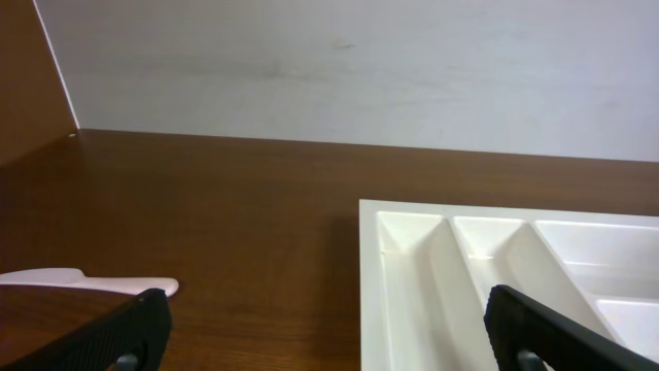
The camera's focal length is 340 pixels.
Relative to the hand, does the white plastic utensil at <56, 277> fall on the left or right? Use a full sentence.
The white plastic utensil at <56, 277> lies to the gripper's left.
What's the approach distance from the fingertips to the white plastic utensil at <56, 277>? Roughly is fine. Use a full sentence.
Along the gripper's pointing direction, the white plastic utensil at <56, 277> lies ahead of the fingertips by 18 centimetres.
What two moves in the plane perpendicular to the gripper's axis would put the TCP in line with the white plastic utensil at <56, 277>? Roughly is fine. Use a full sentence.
The alignment correction needed for the white plastic utensil at <56, 277> in the gripper's frame is 27 centimetres to the left and 15 centimetres down.
